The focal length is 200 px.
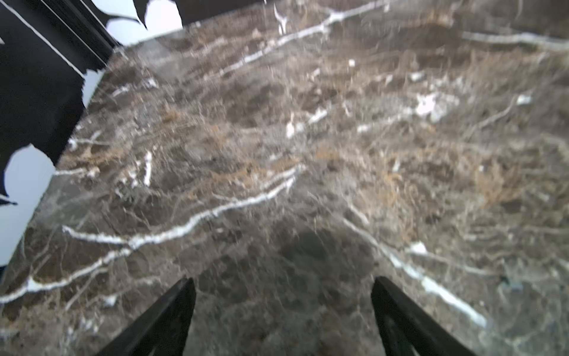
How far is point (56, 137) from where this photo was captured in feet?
0.89

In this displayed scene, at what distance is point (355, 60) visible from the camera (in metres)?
0.21

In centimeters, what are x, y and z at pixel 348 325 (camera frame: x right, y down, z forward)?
(4.0, 8.2, 11.5)

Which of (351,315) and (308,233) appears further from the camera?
(308,233)

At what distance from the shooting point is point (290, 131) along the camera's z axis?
18.6cm

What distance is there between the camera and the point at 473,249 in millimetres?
119

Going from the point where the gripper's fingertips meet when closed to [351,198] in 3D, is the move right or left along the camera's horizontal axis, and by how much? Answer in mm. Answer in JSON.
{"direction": "right", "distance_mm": 53}

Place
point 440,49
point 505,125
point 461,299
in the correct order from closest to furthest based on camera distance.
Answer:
point 461,299 < point 505,125 < point 440,49

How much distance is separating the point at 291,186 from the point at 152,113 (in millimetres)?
196

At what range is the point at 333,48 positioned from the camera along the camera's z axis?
22.5 centimetres

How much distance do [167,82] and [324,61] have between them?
0.656ft

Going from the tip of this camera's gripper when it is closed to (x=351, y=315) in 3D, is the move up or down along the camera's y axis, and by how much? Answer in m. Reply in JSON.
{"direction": "down", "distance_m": 0.028}

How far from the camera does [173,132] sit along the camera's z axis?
0.22 meters

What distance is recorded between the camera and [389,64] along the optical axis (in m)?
0.20

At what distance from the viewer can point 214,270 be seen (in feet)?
0.47

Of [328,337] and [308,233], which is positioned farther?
[308,233]

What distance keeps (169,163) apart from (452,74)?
0.27m

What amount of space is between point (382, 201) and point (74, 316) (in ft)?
0.80

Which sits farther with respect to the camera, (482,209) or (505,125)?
(505,125)

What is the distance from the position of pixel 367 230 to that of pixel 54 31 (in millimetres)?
472

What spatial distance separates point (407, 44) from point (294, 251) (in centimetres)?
22.3

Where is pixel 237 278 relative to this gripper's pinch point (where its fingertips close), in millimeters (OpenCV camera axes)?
(-29, 18, 43)

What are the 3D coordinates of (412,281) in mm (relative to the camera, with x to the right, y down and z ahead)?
(79, 60, 118)

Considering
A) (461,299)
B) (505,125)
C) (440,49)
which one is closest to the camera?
(461,299)

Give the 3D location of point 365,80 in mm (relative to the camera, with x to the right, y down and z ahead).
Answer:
(84, -84, 194)

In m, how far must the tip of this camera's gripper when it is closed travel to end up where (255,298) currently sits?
0.05

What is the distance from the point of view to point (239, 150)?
0.617 feet
